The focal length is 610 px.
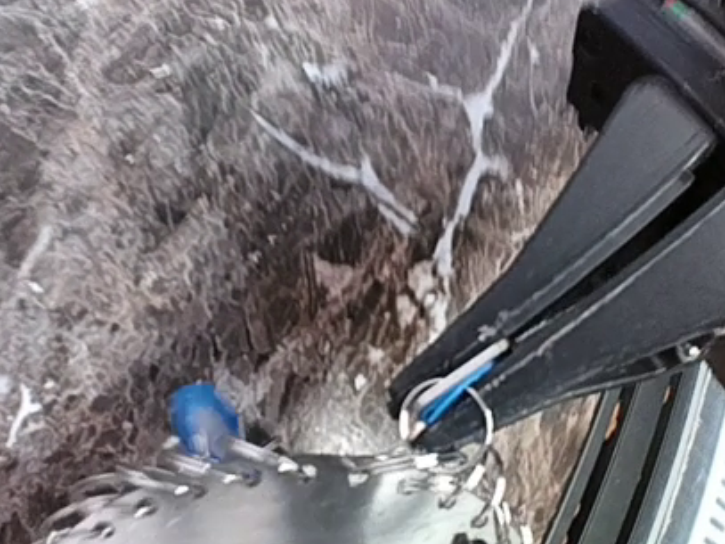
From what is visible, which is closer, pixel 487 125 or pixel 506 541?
pixel 506 541

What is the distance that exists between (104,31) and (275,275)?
0.105m

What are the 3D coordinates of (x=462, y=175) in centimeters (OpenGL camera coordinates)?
(4.0, 3.8, -23.9)

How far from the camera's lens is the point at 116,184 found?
0.589 feet

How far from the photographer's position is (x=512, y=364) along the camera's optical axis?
10.5 cm

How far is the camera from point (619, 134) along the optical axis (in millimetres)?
102

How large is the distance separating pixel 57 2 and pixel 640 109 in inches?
7.46

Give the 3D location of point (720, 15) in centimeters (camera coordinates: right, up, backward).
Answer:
(7.6, 5.3, -10.6)

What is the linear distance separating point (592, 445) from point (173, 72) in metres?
0.218

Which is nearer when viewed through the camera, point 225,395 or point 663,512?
point 225,395

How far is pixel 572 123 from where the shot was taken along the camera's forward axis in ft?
0.910

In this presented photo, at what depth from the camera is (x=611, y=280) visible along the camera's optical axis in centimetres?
9.9

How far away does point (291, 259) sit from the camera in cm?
20.0

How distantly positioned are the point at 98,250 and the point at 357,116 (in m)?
0.106

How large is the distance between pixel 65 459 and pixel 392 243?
131 millimetres

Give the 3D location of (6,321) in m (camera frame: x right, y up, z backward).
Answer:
(-0.103, -0.015, -0.156)

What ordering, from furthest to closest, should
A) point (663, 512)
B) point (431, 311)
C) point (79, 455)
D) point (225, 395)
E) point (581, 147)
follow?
point (581, 147)
point (663, 512)
point (431, 311)
point (225, 395)
point (79, 455)

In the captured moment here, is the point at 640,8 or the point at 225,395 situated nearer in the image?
the point at 640,8

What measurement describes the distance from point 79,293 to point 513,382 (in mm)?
127

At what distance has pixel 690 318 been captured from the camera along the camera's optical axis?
0.305 ft

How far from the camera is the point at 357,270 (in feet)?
0.686

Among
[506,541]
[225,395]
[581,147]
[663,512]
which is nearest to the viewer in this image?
[506,541]

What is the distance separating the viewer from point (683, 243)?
94 millimetres
